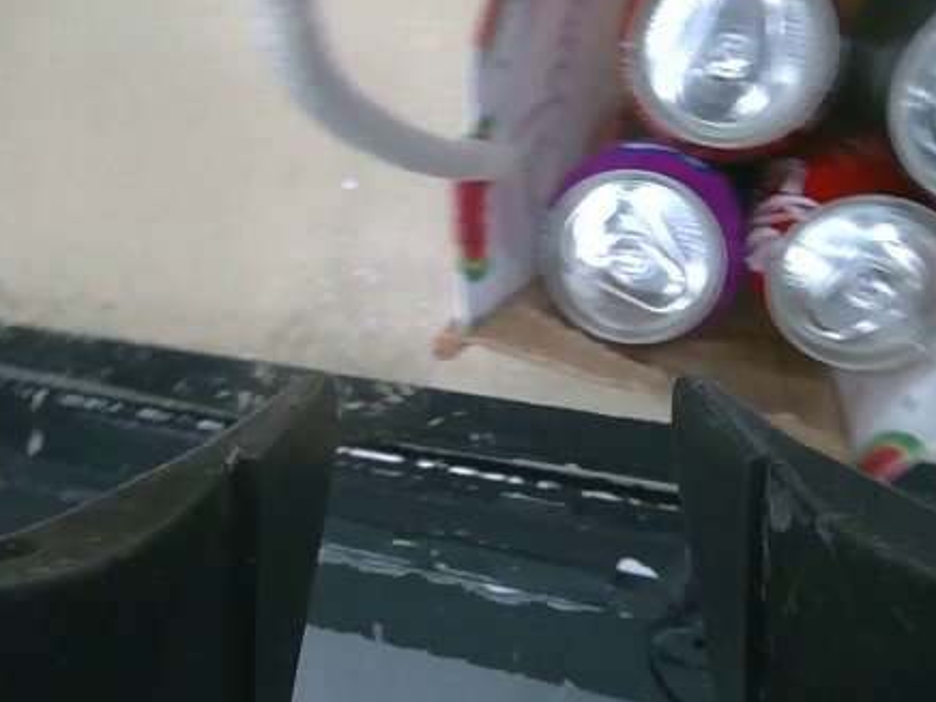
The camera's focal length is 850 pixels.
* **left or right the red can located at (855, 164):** right
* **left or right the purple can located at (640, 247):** right
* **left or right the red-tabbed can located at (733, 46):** right
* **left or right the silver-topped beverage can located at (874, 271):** right
